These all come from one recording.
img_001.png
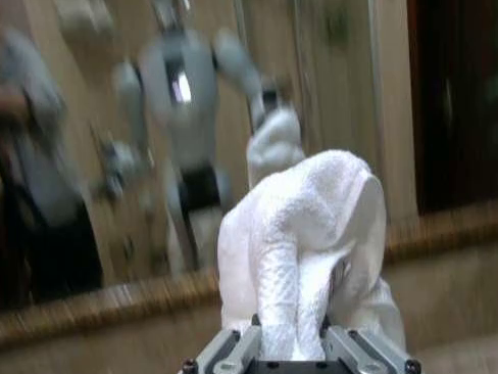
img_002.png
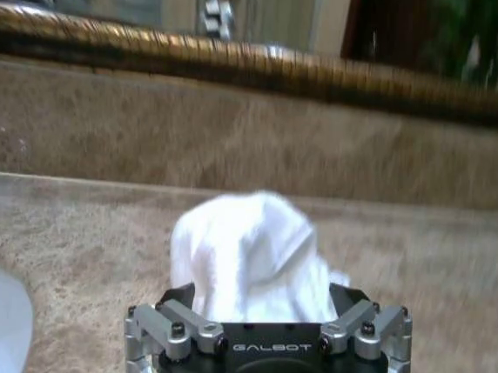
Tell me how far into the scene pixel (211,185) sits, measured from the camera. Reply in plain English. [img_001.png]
1365 mm or so.
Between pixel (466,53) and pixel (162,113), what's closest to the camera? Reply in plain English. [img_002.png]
Pixel (162,113) sits closer.
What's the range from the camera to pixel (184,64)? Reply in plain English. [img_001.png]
Somewhere near 1263 mm.
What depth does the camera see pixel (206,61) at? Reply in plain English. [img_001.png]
1300 mm, roughly.
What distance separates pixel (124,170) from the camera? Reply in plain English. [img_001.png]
About 1165 mm.
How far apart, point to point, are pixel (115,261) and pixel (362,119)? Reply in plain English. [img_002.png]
roughly 385 mm
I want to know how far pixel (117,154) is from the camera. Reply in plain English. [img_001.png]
1169 mm.
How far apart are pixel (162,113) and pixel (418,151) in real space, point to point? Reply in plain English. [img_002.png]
420 mm
